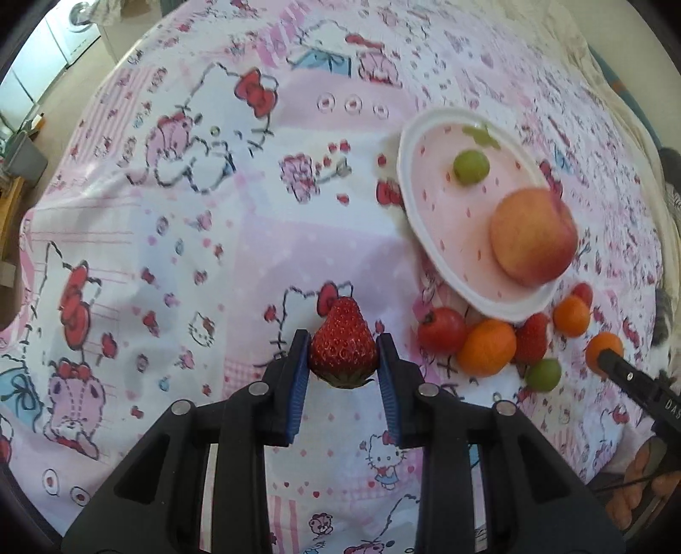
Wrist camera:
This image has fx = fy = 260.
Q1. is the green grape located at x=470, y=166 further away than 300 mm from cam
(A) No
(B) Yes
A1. (A)

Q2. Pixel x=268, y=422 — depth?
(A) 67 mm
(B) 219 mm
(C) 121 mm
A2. (A)

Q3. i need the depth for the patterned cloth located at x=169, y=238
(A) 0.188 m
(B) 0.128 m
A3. (B)

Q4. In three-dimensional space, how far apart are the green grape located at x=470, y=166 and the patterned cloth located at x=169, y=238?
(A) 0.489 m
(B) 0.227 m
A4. (B)

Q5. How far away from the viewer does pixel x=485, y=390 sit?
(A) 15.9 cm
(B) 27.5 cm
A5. (A)

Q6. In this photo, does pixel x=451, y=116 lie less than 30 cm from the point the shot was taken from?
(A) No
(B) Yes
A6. (B)

